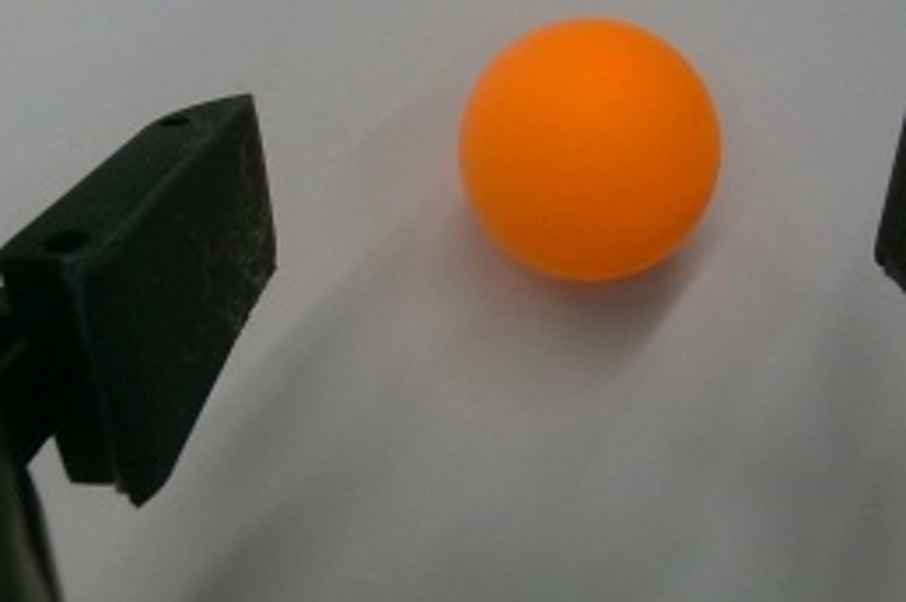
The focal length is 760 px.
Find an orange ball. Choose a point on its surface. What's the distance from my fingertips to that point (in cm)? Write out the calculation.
Where the fingertips would meet: at (560, 170), depth ≈ 10.8 cm
Orange ball: at (592, 117), depth ≈ 10.1 cm
Ahead = object depth - fingertip depth = 10.1 - 10.8 = -0.7 cm
Right of the fingertips ≈ 0.4 cm
Down from the fingertips ≈ -0.7 cm
Straight-line distance = √(ahead² + right² + down²) = √((-0.7)² + 0.4² + (-0.7)²) = 1.1 cm
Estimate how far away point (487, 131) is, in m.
0.105
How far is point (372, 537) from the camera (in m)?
0.108
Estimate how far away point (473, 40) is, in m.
0.150
